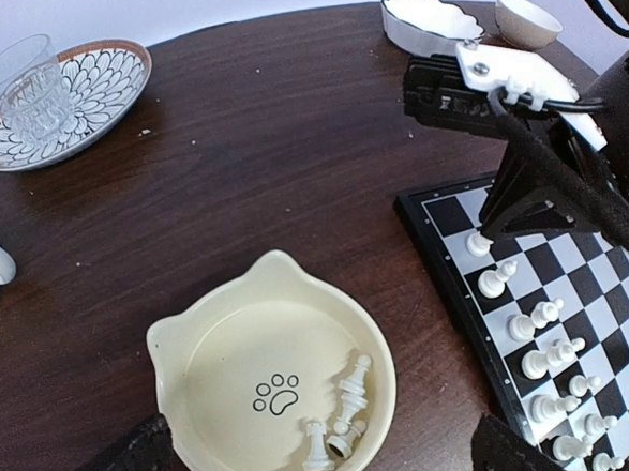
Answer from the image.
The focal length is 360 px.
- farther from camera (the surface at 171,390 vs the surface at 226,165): surface at 226,165
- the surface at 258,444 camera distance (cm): 17.8
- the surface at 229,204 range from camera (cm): 27.2
